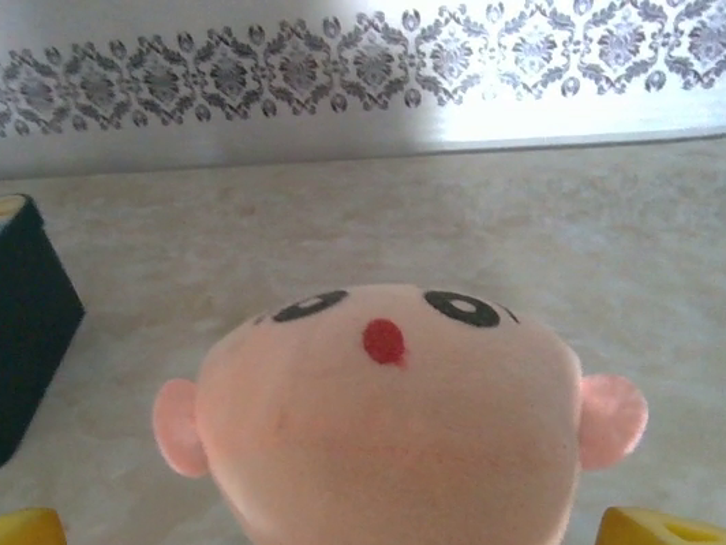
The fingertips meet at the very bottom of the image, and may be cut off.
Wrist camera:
<question>If the end effector travels 2 centimetres straight along where it's pointed, does it stop short of the plush doll at pixel (384, 424)? Yes or no?</question>
<answer>yes</answer>
<question>Quick one: lateral offset from the jaws to the plush doll at pixel (384, 424)?</question>
<answer>For the plush doll at pixel (384, 424): 1.2 centimetres to the right.</answer>
